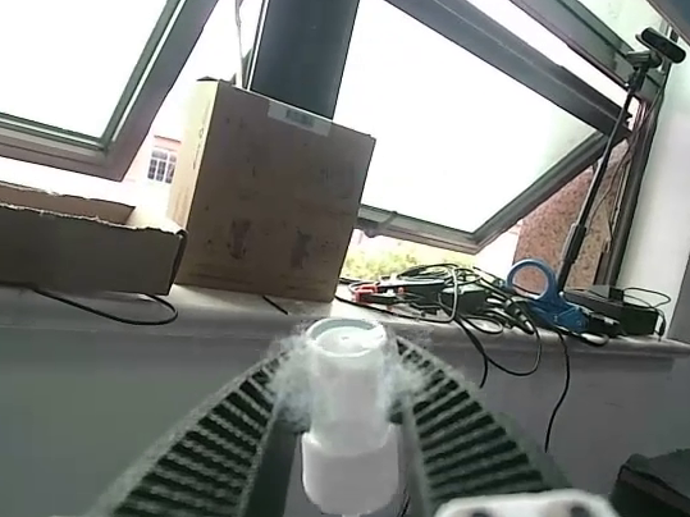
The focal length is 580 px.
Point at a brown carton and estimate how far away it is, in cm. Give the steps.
Location: (273, 193)
Edges: (246, 292), (285, 104)
Size in pixels = √((285 − 246)² + (292 − 104)²) = 192 px
Physical size ≈ 19.1 cm
Depth = focal length × physical size ÷ size in pixels = 580 × 19.1 ÷ 192 = 57.7 cm
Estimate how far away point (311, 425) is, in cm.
11.5
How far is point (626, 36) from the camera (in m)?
1.042
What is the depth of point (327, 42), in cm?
74.5
